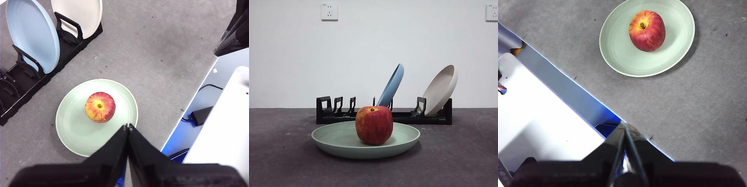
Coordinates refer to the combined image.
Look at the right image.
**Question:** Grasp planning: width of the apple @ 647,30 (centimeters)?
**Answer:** 7.0

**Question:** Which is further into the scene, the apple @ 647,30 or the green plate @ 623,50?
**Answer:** green plate

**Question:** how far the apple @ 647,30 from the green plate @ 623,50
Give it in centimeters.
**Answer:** 9.0

